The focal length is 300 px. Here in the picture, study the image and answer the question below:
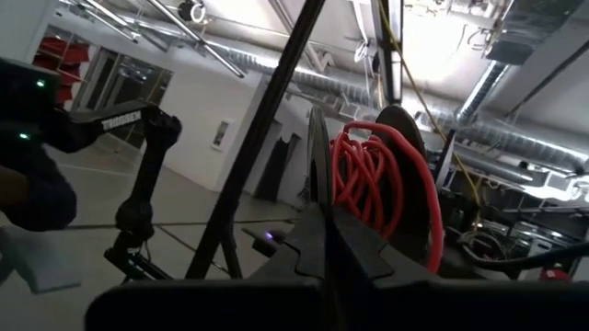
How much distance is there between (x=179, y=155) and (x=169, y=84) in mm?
1384

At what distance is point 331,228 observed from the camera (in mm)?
85

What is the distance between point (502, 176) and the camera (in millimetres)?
4423

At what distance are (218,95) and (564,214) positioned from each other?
6.315 meters

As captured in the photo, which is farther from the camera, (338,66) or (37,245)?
(338,66)

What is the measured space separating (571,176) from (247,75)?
528.4 cm

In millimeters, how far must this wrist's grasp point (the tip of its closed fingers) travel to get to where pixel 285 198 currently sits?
5997

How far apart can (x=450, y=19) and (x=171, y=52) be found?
4986mm

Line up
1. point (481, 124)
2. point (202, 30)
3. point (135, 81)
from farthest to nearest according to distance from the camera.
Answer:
point (135, 81), point (202, 30), point (481, 124)

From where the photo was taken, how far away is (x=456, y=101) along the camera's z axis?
149.48 inches

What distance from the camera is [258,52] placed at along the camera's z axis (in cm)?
492.7

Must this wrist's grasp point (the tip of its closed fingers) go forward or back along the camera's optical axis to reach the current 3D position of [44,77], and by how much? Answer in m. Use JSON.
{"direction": "forward", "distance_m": 0.320}

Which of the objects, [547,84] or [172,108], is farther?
[172,108]

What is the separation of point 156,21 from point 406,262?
6.316 m

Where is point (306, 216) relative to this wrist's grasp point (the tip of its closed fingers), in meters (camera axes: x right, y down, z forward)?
(-0.008, -0.004, -0.019)

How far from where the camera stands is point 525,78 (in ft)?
9.904

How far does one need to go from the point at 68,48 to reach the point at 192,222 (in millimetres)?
2866

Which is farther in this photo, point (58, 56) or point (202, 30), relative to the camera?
point (202, 30)

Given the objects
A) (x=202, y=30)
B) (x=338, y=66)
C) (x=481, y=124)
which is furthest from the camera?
(x=202, y=30)

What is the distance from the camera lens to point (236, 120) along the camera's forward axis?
5647mm

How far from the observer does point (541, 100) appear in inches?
127.93

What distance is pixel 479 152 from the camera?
14.436 ft

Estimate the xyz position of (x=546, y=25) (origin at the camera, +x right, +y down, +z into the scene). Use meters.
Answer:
(1.608, -0.921, 1.911)

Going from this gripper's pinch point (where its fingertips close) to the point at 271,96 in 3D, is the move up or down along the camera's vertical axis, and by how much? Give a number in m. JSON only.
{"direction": "up", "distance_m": 0.181}

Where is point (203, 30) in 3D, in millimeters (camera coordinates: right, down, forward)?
(-1574, -2301, 4987)

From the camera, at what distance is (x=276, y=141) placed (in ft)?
19.686

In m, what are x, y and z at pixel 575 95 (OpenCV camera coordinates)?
(2.805, -0.731, 2.980)
